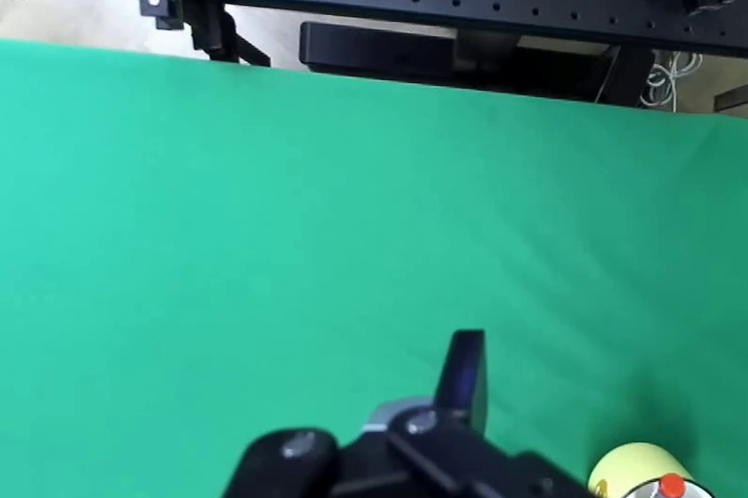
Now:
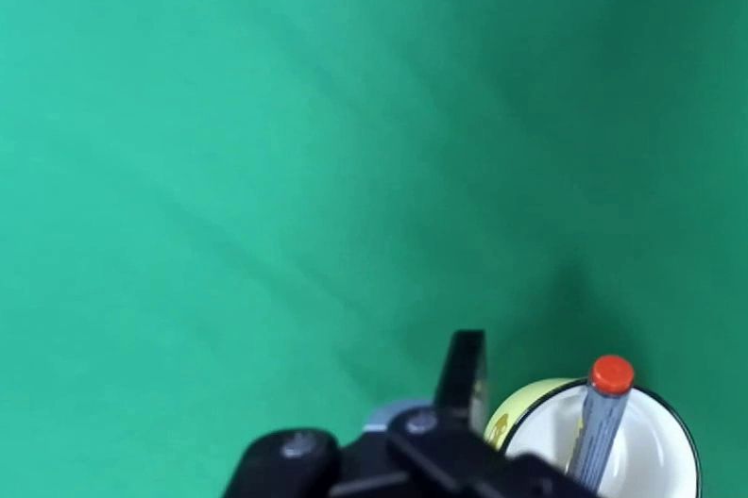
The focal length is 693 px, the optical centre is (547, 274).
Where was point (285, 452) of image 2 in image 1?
on the gripper
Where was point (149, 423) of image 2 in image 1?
hidden
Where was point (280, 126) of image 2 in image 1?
[459, 290]
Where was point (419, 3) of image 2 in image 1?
[544, 191]
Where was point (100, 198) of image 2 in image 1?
[356, 348]
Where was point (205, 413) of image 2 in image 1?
hidden
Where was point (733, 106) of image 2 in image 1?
out of view
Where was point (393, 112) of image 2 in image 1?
[530, 271]
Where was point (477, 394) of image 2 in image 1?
on the gripper
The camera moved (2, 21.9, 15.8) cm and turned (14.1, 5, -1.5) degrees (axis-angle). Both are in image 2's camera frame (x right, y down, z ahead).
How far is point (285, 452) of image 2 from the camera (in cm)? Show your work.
In image 1: it moves with the camera, so can't triangulate
Estimated depth: about 10.4 cm
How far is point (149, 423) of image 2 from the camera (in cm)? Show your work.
In image 1: hidden, so can't triangulate
Estimated depth: about 33.6 cm
